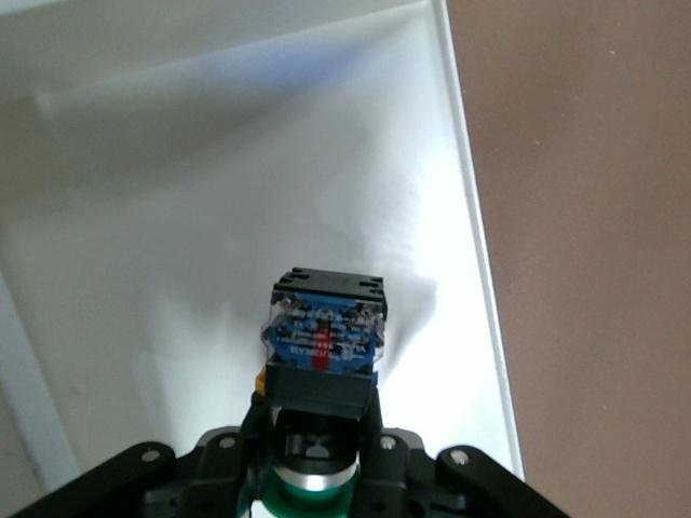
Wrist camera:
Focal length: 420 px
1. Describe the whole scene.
A black gripper holds a small electrical-looking component with a clear casing, blue and red details inside, and a green part with a silver ring at its base. Below it is an otherwise empty, shiny white tray with bright reflections and soft shadows. A plain brown surface is visible to the right of the tray.
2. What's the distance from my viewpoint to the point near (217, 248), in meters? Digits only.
0.190
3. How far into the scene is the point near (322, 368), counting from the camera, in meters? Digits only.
0.127
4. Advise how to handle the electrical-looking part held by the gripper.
Grip its sides gently; don't crush the casing.
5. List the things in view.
Black gripper, electrical-looking component with green base, white tray, brown surface.
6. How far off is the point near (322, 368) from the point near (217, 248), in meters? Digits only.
0.090
